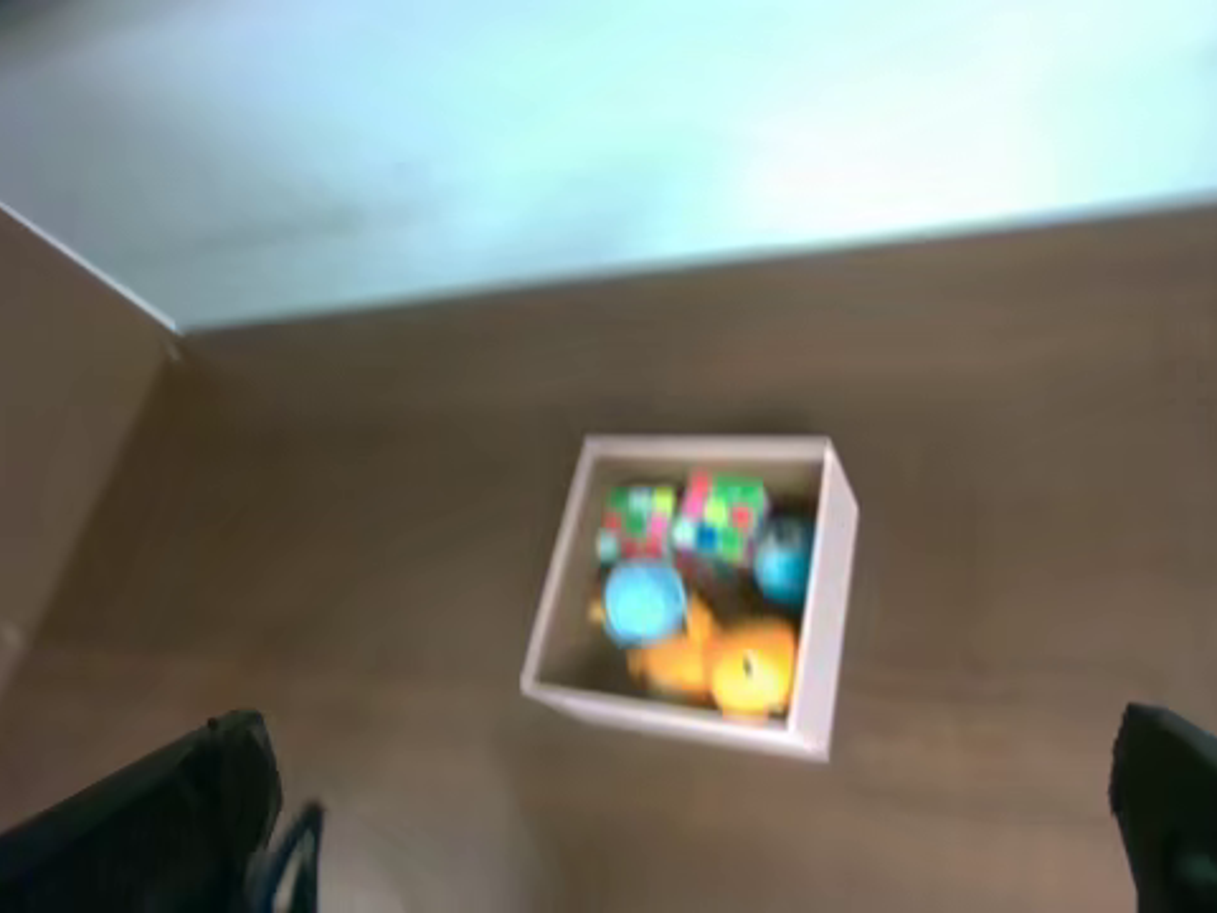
(1) Range to the colourful puzzle cube seen at (x=723, y=503)?
Solution: The camera is 60.4 centimeters from the colourful puzzle cube seen at (x=723, y=503).
(2) I'm about to grab the blue ball seen at (x=645, y=592). How wide is it?
Solution: Looks like 5.7 centimeters.
(3) How far should the jaws open to grab the colourful puzzle cube seen at (x=723, y=503)?
Solution: Looks like 5.8 centimeters.
(4) need distance the colourful puzzle cube seen at (x=723, y=503) to the blue ball seen at (x=645, y=592)
Solution: ~9.2 centimeters
